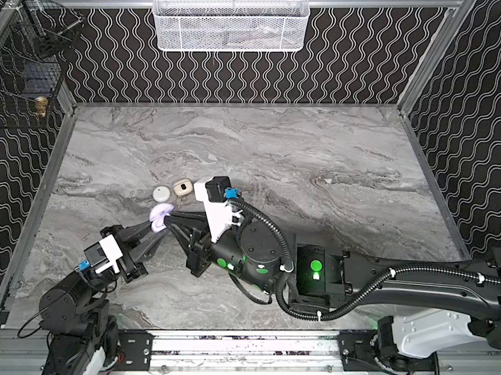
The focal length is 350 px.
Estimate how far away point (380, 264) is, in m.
0.470
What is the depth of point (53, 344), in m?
0.572
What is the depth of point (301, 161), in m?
1.088
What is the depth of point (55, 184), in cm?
103.1
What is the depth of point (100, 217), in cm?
96.6
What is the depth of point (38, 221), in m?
0.981
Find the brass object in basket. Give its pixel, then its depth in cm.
(41, 101), 83.1 cm
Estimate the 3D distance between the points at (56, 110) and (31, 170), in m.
0.251
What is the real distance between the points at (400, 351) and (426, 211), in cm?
47.2
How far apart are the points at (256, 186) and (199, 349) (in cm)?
44.1
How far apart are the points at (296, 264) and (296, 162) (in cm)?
68.6
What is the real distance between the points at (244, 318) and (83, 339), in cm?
36.8
